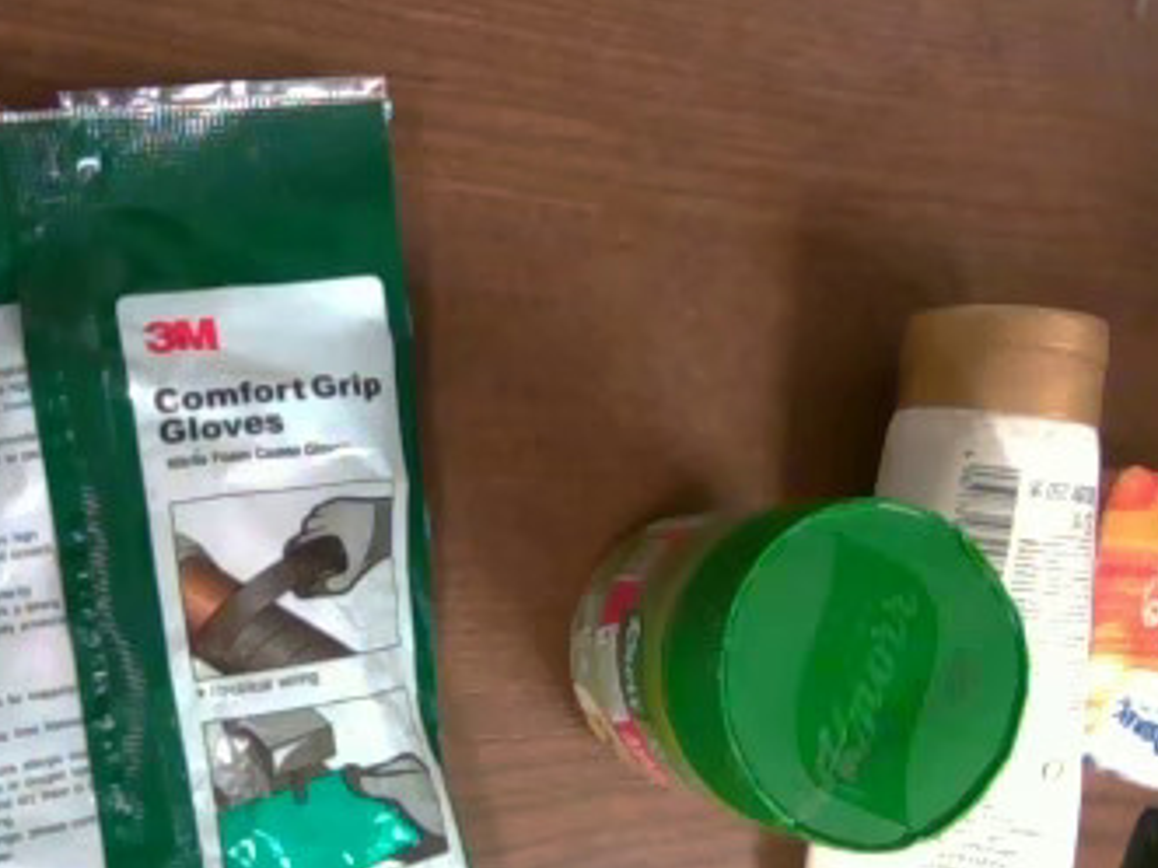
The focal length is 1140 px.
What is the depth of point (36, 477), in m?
0.242
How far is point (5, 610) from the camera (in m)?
0.241
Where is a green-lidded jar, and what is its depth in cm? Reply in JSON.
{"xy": [802, 659], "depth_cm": 20.7}
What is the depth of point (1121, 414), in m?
0.332
